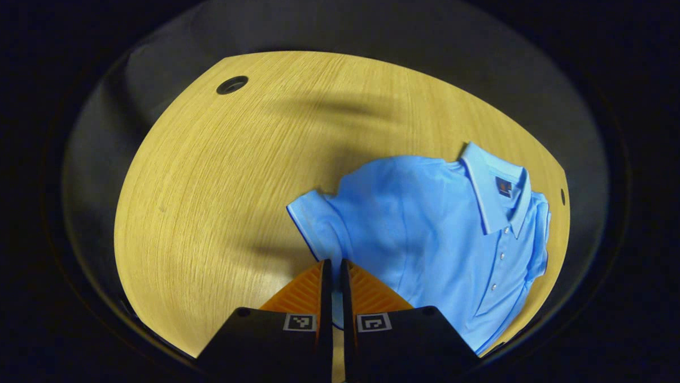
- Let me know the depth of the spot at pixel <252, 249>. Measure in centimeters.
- Roughly 14.3 centimeters.
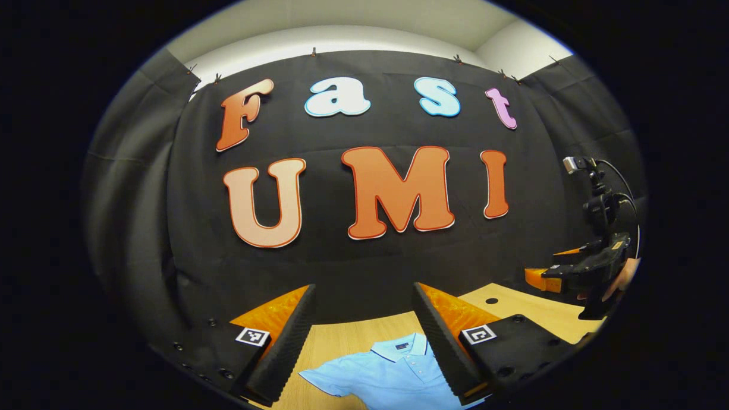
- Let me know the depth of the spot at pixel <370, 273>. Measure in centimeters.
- Roughly 59.7 centimeters.
